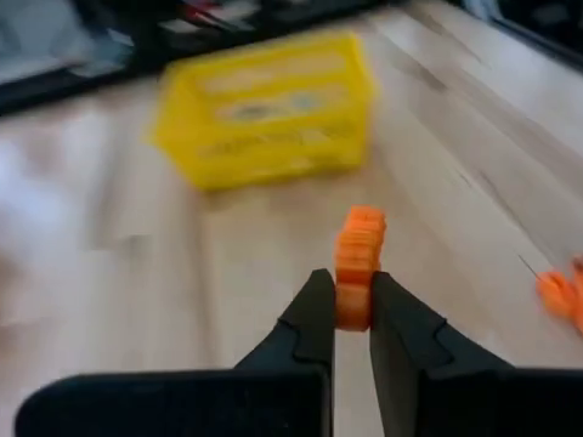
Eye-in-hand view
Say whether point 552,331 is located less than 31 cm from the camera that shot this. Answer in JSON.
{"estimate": true}
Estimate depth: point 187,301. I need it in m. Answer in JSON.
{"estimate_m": 0.228}
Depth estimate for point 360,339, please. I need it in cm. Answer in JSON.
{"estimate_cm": 18.9}
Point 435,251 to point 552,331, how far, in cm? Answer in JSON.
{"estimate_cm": 6.7}
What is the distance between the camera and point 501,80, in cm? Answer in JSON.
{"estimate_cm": 32.0}
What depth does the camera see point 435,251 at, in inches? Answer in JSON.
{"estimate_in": 8.5}
